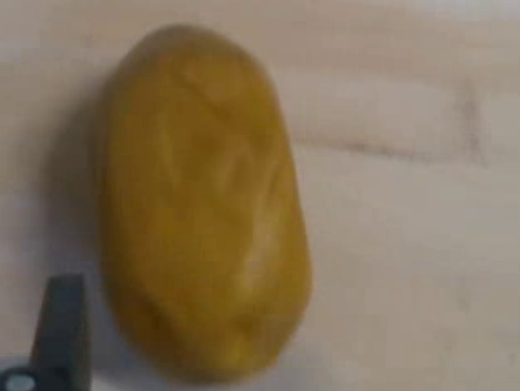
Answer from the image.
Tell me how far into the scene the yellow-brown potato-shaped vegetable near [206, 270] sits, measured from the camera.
226 millimeters

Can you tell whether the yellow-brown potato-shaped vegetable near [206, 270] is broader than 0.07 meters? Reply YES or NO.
NO

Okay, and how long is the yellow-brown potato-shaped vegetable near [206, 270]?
89 millimeters

